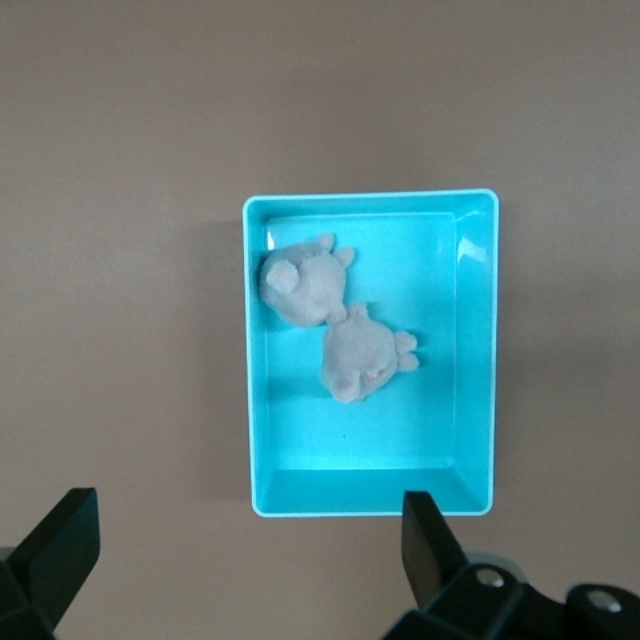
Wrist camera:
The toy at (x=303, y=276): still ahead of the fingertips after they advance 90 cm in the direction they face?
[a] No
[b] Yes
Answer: [a]
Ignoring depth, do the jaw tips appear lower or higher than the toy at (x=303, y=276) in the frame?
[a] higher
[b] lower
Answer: [b]
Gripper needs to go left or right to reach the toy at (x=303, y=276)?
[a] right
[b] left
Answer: [a]
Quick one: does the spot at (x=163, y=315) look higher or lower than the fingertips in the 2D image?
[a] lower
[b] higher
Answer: [b]
